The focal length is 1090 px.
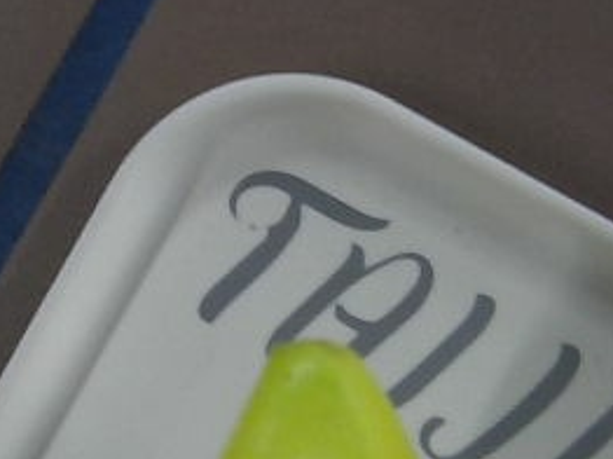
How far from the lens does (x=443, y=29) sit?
0.197 metres

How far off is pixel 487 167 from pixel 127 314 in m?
0.068

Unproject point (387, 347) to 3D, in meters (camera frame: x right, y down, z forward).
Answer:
(0.014, 0.021, 0.191)

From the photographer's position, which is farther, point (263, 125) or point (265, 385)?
point (263, 125)

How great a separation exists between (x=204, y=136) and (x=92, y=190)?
0.025 meters

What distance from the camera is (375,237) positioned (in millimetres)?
193

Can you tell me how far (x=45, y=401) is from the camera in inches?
7.50

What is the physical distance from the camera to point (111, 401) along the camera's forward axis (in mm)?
192

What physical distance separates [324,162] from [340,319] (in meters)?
0.028

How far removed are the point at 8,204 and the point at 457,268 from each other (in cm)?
8.2

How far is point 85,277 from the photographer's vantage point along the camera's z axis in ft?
0.616

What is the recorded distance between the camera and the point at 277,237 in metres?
0.193

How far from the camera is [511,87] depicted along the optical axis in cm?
19.5

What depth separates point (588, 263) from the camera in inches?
7.44

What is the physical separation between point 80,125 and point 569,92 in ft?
0.287

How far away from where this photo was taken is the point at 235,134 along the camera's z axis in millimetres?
191

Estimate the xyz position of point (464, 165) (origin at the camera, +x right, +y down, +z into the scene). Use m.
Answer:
(0.027, -0.011, 0.188)

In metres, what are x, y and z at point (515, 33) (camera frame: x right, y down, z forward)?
(0.037, -0.034, 0.196)

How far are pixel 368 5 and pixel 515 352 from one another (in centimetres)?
6.7

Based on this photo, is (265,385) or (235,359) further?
(235,359)
